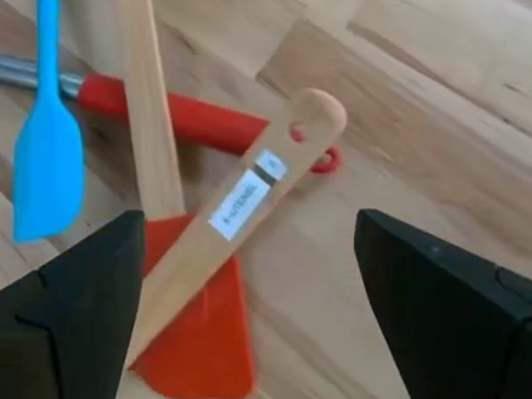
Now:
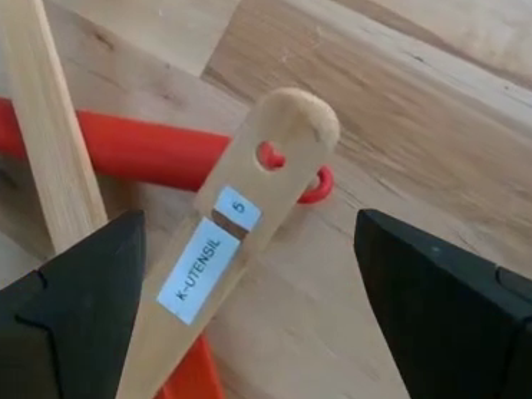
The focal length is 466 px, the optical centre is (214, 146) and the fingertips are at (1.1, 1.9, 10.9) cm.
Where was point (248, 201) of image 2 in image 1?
[279, 161]
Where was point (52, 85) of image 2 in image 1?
[153, 71]
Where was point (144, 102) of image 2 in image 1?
[212, 91]
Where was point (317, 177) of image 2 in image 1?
[329, 155]
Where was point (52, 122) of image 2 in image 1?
[150, 97]
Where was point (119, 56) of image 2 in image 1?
[199, 58]
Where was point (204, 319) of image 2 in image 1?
[239, 239]
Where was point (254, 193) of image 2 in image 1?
[284, 156]
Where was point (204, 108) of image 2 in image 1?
[254, 100]
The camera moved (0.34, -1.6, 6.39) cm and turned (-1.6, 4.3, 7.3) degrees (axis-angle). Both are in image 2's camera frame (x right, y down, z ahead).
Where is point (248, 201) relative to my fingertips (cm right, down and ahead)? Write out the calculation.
Match in image 1: (279, 161)
Lens distortion: small
Without the rotation = (279, 161) rotated by (1.6, -4.3, -7.3) degrees = (244, 142)
Shift in y = 142 - 201 = -59 px
Pixels from centre = 142 - 146 = -4 px
Depth = (focal length × move down - pixels from centre × move ahead) / shift = (466 × (-1.6) - (-4) × 6.39) / (-59) = (-745.6 - (-25.56)) / (-59) = -720.04 / (-59) = 12.2 cm
Right of the camera = (x - centre x) × depth / focal length = (248 - 214) × 12.2 / 466 = 0.9 cm
Down from the camera = (y - centre y) × depth / focal length = (201 - 146) × 12.2 / 466 = 1.4 cm
Offset = (right, down, depth) - fingertips = (0.9, 1.4, 12.2) - (1.1, 1.9, 10.9) = (-0.2, -0.5, 1.3) cm
Between the fingers? maybe
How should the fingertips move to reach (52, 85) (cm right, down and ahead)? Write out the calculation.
Match in image 1: (153, 71)
Lens distortion: small
Without the rotation = (153, 71) rotated by (1.6, -4.3, -7.3) degrees = (107, 67)
Shift in x = 107 - 52 = 55 px
Pixels from centre = 107 - 214 = -107 px
Depth = (focal length × move right - pixels from centre × move ahead) / shift = (466 × 0.34 - (-107) × 6.39) / 55 = (158.44 - (-683.73)) / 55 = 842.17 / 55 = 15.3 cm
Right of the camera = (x - centre x) × depth / focal length = (52 - 214) × 15.3 / 466 = -5.3 cm
Down from the camera = (y - centre y) × depth / focal length = (85 - 146) × 15.3 / 466 = -2.0 cm
Offset = (right, down, depth) - fingertips = (-5.3, -2.0, 15.3) - (1.1, 1.9, 10.9) = (-6.4, -3.9, 4.4) cm
Between the fingers? no
